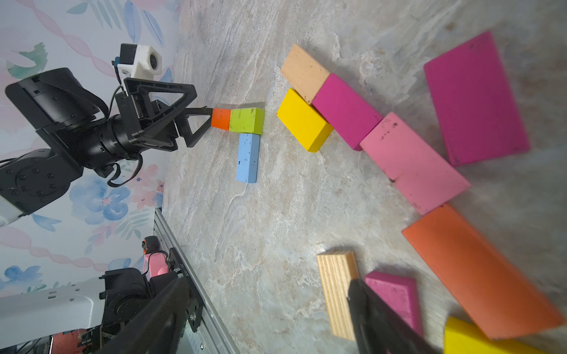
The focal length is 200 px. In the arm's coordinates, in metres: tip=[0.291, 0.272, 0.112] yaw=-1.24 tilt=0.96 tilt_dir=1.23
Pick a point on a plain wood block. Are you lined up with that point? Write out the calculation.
Plain wood block: at (337, 262)
Where the gripper would land, going straight down: (364, 250)
Gap right in the image ≈ -0.016 m
Gap up in the image ≈ -0.010 m
Image right, in the arm's axes = (cos(yaw), sin(yaw)) = (cos(-1.24), sin(-1.24)) = (0.325, -0.946)
Image up, in the arm's axes = (-sin(yaw), cos(yaw)) = (0.946, 0.325)
Move = gap right × image right + gap up × image up = -0.016 × (0.325, -0.946) + (-0.010) × (0.946, 0.325) = (-0.015, 0.012) m
Target = tip + move = (0.291, 0.272) + (-0.015, 0.012) = (0.276, 0.284) m
Length of the move = √((-0.015)² + 0.012²) = 0.019 m
Lined up (within 0.02 m)? 0.019 < 0.02, so yes
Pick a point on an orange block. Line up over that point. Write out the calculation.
Orange block: at (446, 241)
Where the gripper would land, going straight down: (364, 250)
Gap right in the image ≈ 0.054 m
Gap up in the image ≈ 0.018 m
Image right, in the arm's axes = (cos(yaw), sin(yaw)) = (cos(-1.24), sin(-1.24)) = (0.325, -0.946)
Image up, in the arm's axes = (-sin(yaw), cos(yaw)) = (0.946, 0.325)
Move = gap right × image right + gap up × image up = 0.054 × (0.325, -0.946) + 0.018 × (0.946, 0.325) = (0.035, -0.045) m
Target = tip + move = (0.291, 0.272) + (0.035, -0.045) = (0.326, 0.227) m
Length of the move = √(0.035² + (-0.045)²) = 0.057 m
Lined up to begin with (within 0.02 m)? 0.057 ≥ 0.02, so no
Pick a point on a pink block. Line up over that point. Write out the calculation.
Pink block: at (483, 129)
Where the gripper would land, going straight down: (364, 250)
Gap right in the image ≈ 0.070 m
Gap up in the image ≈ 0.075 m
Image right, in the arm's axes = (cos(yaw), sin(yaw)) = (cos(-1.24), sin(-1.24)) = (0.325, -0.946)
Image up, in the arm's axes = (-sin(yaw), cos(yaw)) = (0.946, 0.325)
Move = gap right × image right + gap up × image up = 0.070 × (0.325, -0.946) + 0.075 × (0.946, 0.325) = (0.094, -0.042) m
Target = tip + move = (0.291, 0.272) + (0.094, -0.042) = (0.385, 0.230) m
Length of the move = √(0.094² + (-0.042)²) = 0.103 m
Lined up to begin with (within 0.02 m)? 0.103 ≥ 0.02, so no
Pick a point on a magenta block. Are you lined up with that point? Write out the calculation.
Magenta block: at (345, 109)
Where the gripper would land, going straight down: (364, 250)
Gap right in the image ≈ -0.004 m
Gap up in the image ≈ 0.107 m
Image right, in the arm's axes = (cos(yaw), sin(yaw)) = (cos(-1.24), sin(-1.24)) = (0.325, -0.946)
Image up, in the arm's axes = (-sin(yaw), cos(yaw)) = (0.946, 0.325)
Move = gap right × image right + gap up × image up = -0.004 × (0.325, -0.946) + 0.107 × (0.946, 0.325) = (0.100, 0.039) m
Target = tip + move = (0.291, 0.272) + (0.100, 0.039) = (0.391, 0.311) m
Length of the move = √(0.100² + 0.039²) = 0.107 m
Lined up (within 0.02 m)? 0.107 ≥ 0.02, so no
